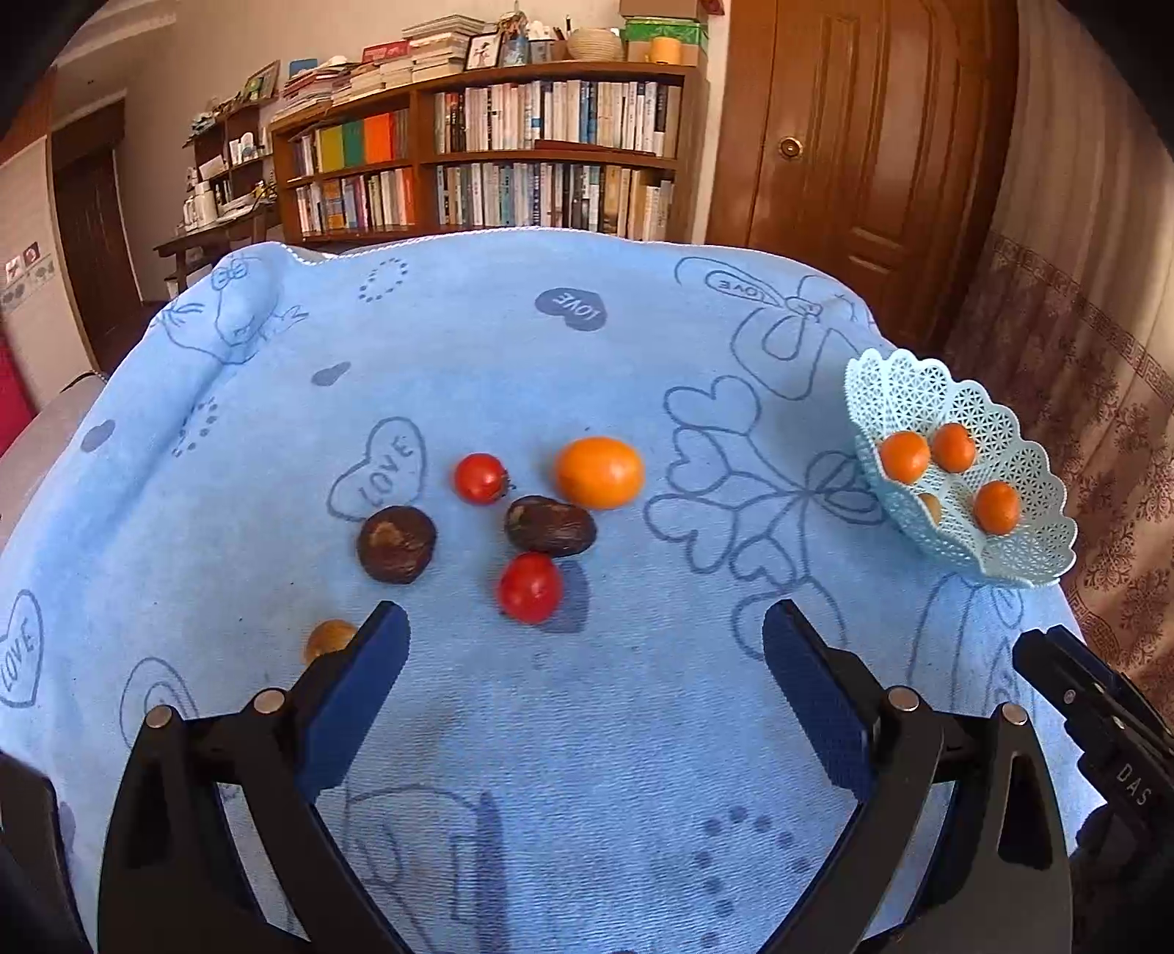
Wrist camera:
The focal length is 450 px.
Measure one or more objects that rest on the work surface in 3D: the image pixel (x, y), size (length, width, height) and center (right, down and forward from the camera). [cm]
red cherry tomato: [530, 588]; [2.6, 2.3, 2.2]; [-2.3, 4.9, 18.2] cm
dark brown date: [395, 544]; [3.6, 3.4, 1.9]; [-8.7, 3.3, 19.3] cm
dark brown date: [551, 527]; [3.8, 2.4, 2.6]; [-1.7, 2.6, 20.1] cm
red cherry tomato: [480, 478]; [2.6, 1.9, 1.7]; [-5.3, 0.3, 22.4] cm

